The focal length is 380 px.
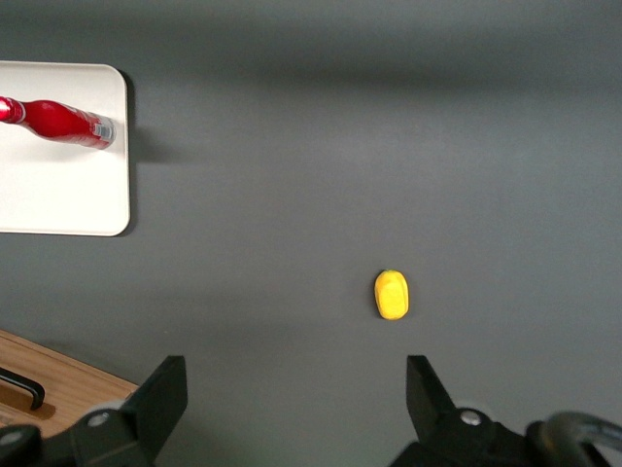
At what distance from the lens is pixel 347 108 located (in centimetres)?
58.5

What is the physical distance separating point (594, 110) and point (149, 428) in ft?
2.375

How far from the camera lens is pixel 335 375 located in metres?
0.641

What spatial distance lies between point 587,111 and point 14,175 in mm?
923

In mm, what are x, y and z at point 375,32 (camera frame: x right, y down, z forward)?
(92, -308, 570)

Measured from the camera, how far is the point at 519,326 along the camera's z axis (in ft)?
2.060

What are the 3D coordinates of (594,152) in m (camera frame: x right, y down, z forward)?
(0.444, -0.130, 0.591)

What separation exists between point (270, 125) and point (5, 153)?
0.432 m

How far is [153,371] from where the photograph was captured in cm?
64.3

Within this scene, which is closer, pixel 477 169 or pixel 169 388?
pixel 169 388

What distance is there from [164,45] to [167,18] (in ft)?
0.127

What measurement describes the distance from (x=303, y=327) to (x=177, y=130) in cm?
37.9

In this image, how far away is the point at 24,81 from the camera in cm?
58.3

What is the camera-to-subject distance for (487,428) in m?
0.090

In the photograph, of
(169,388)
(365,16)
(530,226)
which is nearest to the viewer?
(169,388)

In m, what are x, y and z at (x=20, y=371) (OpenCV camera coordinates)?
(-0.450, 0.210, 0.567)

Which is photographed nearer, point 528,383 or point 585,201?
point 585,201

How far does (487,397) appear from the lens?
0.644 meters

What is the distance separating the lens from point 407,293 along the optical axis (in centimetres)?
62.0

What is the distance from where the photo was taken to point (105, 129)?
1.864 feet

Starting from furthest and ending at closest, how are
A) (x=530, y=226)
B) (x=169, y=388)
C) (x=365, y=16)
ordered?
(x=530, y=226)
(x=365, y=16)
(x=169, y=388)

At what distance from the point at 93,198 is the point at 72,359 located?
0.918 feet
